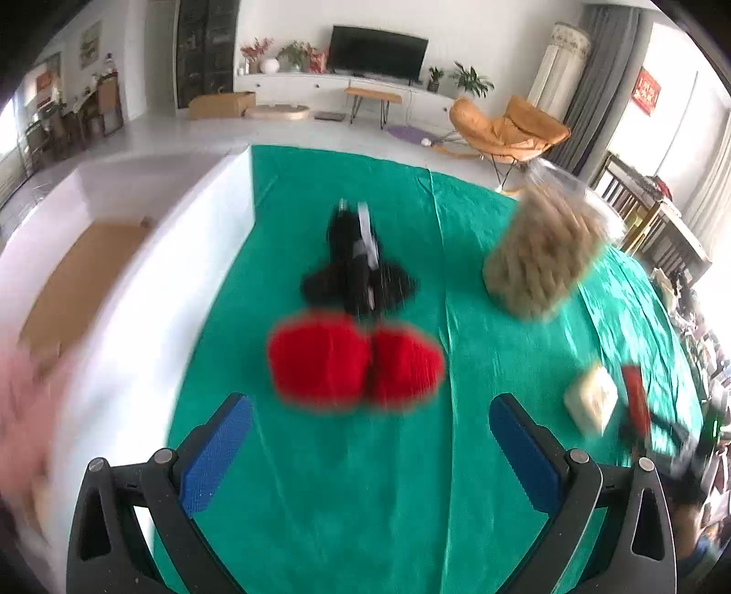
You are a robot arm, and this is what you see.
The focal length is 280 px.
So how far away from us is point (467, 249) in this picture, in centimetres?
About 33.7cm.
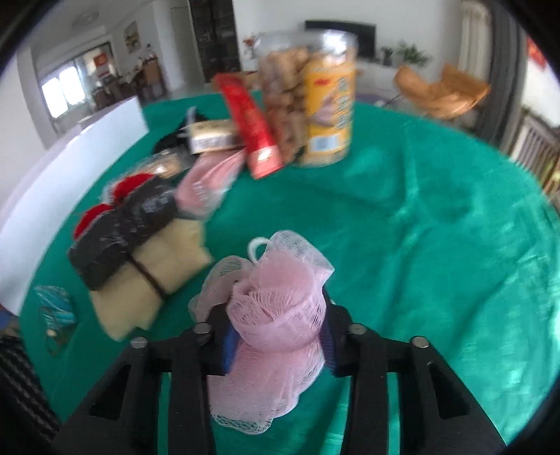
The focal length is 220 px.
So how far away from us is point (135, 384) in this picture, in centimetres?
About 4.3cm.
